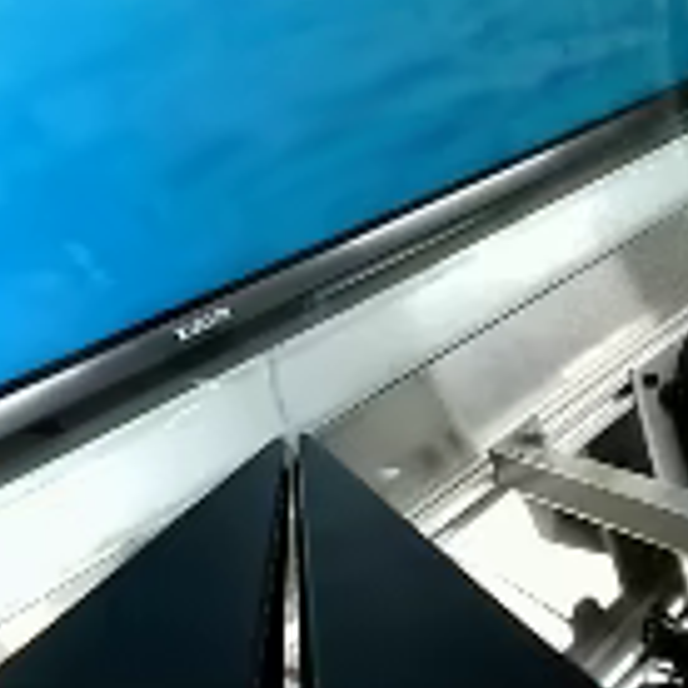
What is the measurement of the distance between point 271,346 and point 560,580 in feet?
0.695

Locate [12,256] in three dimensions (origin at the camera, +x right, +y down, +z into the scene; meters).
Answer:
(-0.115, -0.030, 0.412)

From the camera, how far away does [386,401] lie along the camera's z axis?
0.528 m

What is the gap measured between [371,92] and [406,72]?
2.7cm

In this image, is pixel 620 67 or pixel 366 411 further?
pixel 620 67

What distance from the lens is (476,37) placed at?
0.602 meters

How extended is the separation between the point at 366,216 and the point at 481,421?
0.370 ft

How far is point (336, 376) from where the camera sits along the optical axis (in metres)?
0.504

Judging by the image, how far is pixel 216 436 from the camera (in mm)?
456

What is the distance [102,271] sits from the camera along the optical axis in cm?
44.0

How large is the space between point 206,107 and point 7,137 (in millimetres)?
94

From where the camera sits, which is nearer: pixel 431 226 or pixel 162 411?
pixel 162 411

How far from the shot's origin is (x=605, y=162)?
0.674 metres

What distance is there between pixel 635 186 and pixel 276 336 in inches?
11.06

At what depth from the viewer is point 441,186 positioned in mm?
588

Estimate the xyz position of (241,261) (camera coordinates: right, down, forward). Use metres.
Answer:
(-0.042, -0.034, 0.492)

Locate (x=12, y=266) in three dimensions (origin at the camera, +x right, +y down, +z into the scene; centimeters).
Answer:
(-11.5, -2.7, 41.2)

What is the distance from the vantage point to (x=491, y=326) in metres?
0.579

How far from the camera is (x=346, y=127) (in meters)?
0.535

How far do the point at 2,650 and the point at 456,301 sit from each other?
267 mm

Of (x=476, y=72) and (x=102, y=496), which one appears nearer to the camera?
(x=102, y=496)
